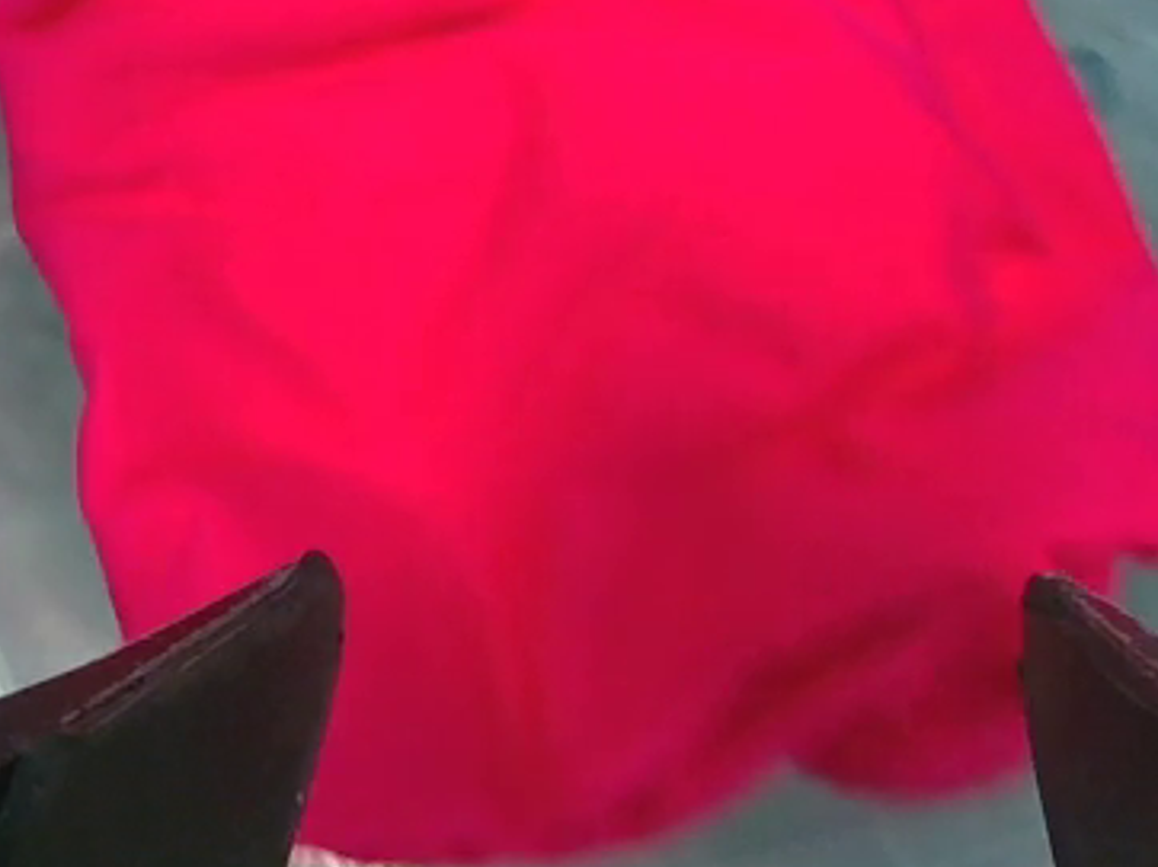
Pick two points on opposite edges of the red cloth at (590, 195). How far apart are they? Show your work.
Real span ≈ 18.8 cm
Edges: (65, 314), (1073, 86)
Apparent span = √((1073 − 65)² + (314 − 86)²) = 1033 px
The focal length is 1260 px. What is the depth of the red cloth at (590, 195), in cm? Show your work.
Distance = focal length × real span / apparent span = 1260 × 18.8 / 1033 = 22.9 cm
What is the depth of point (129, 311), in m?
0.210
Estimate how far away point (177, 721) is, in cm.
10.7
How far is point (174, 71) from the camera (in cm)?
21.5
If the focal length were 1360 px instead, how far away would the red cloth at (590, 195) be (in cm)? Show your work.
Distance = focal length × real span / apparent span = 1360 × 18.8 / 1033 = 24.8 cm
